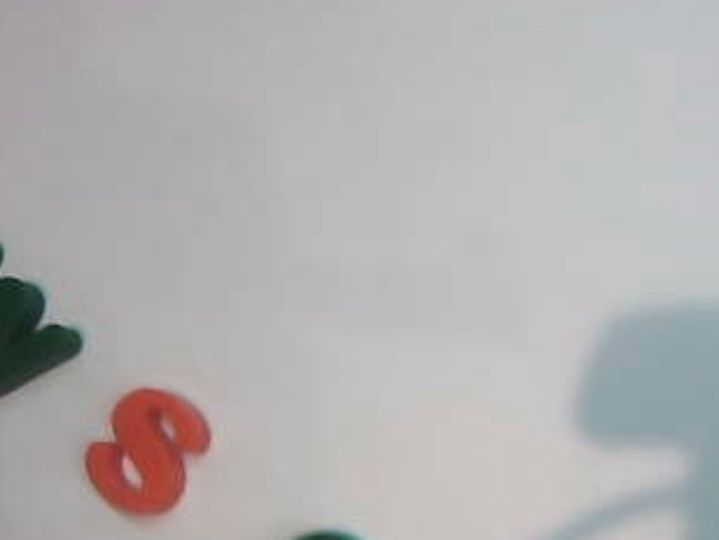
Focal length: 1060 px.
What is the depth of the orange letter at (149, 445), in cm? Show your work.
Real size ≈ 2.5 cm
Endpoints: (114, 506), (177, 397)
Apparent size = sqrt((177 - 114)^2 + (506 - 397)^2) = 126 px
Distance = focal length * real size / apparent size = 1060 * 2.5 / 126 = 21.0 cm
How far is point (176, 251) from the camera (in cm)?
21.6
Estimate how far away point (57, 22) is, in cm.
22.9
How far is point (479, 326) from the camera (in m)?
0.202
